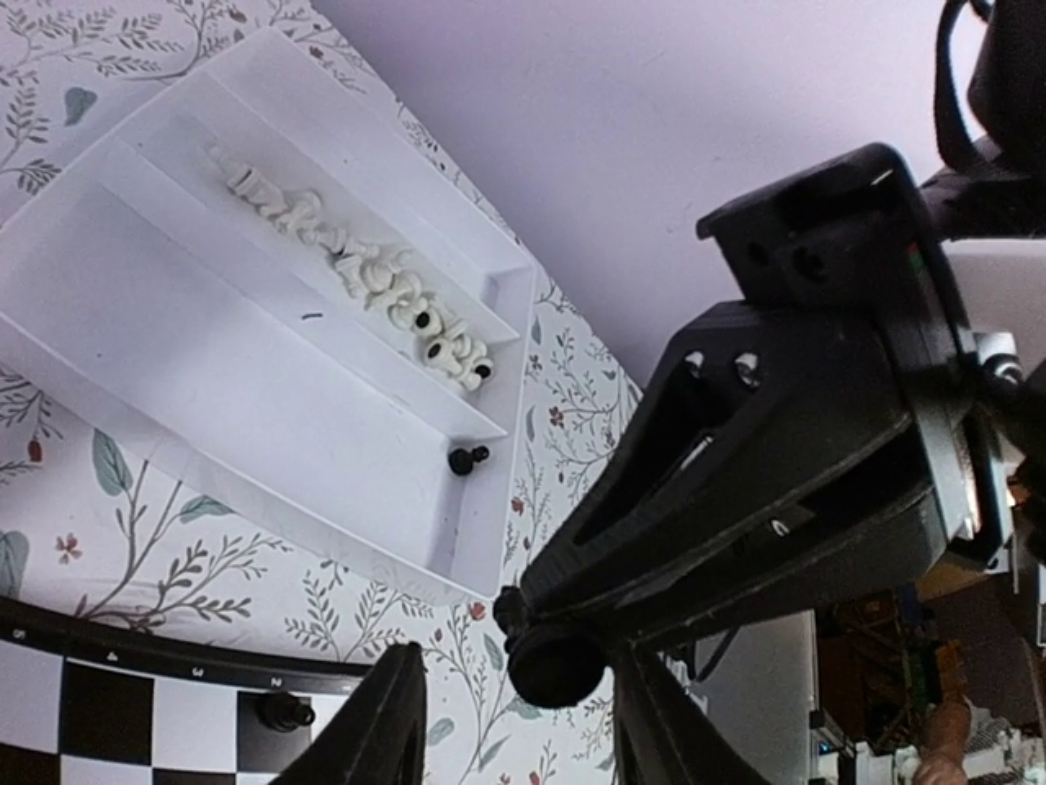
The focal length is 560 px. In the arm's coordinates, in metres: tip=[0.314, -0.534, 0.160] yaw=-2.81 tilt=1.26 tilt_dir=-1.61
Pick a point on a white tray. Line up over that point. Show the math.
White tray: at (154, 301)
Spot straight below the gripper: (520, 666)
Gap right in the image ~ -0.078 m
Gap up in the image ~ 0.141 m
Image right, in the arm's axes = (cos(yaw), sin(yaw)) = (cos(-2.81), sin(-2.81)) = (-0.946, -0.326)
Image up, in the arm's axes = (-sin(yaw), cos(yaw)) = (0.326, -0.946)
Move = gap right * image right + gap up * image up = -0.078 * (-0.946, -0.326) + 0.141 * (0.326, -0.946) = (0.120, -0.108) m
Goal = tip + move = (0.314, -0.534) + (0.120, -0.108) = (0.434, -0.642) m
Length of the move = sqrt(0.120**2 + (-0.108)**2) = 0.161 m
Lined up before the move (within 0.02 m)? 0.161 >= 0.02, so no
